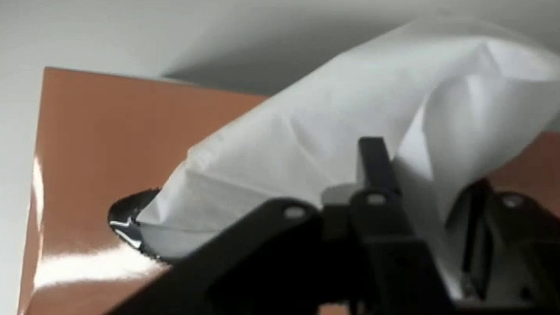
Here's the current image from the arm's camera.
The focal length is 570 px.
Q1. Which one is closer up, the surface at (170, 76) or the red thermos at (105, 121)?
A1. No red thermos in view

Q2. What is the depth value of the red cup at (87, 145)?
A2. Not in the image

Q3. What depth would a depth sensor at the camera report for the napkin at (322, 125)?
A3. Roughly 7.1 inches

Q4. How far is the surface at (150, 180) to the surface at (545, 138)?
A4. Roughly 6.2 inches

